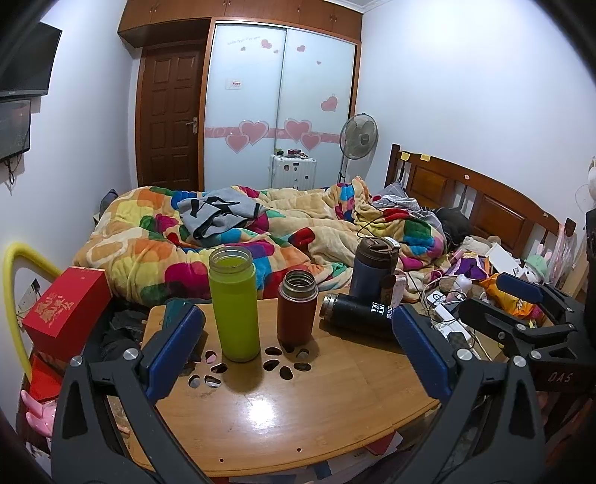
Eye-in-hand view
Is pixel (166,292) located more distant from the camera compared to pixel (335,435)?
yes

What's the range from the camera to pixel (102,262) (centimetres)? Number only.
47.3

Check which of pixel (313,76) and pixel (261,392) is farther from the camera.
pixel (313,76)

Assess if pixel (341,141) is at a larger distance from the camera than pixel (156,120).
no

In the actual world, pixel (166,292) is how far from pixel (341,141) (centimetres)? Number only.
171.9

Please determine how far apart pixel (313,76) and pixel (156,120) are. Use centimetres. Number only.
183.8

